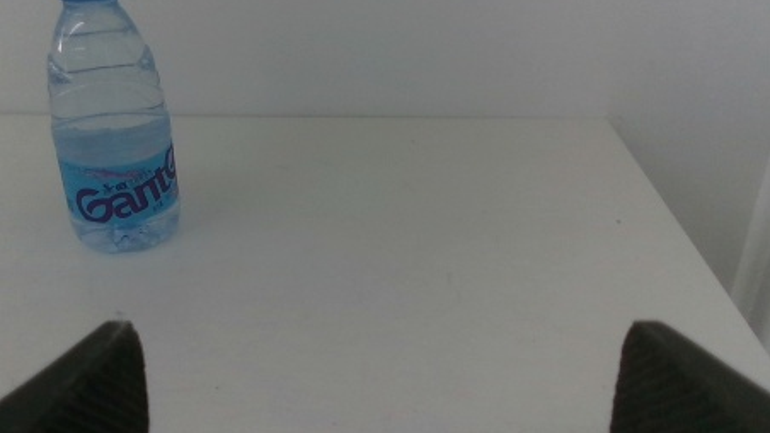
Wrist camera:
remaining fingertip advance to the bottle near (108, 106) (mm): 306
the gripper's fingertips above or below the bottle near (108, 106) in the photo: below
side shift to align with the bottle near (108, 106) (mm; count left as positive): 133
